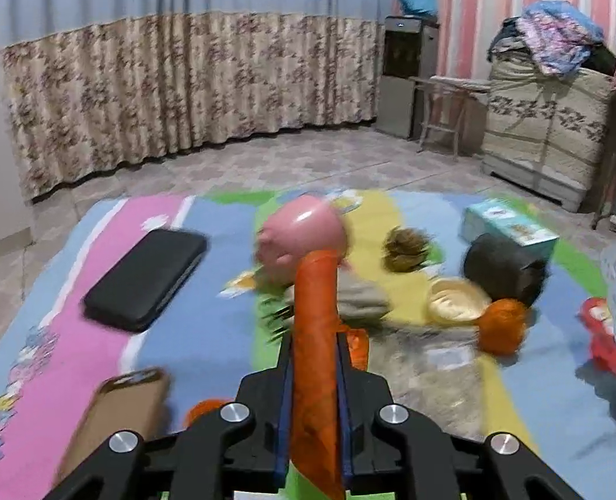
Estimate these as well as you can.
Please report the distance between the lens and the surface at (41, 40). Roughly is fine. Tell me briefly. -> Roughly 1.3m.
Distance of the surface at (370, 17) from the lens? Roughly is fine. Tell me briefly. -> I'd estimate 2.5m.
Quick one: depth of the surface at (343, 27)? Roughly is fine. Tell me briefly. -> Its depth is about 2.5m.
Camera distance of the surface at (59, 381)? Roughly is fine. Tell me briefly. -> 0.2m or so.
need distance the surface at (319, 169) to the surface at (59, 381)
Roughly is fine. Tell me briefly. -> 1.9m
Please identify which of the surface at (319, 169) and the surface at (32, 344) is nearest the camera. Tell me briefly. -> The surface at (32, 344) is closest.
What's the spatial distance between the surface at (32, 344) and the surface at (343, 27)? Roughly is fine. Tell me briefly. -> That's roughly 2.9m.
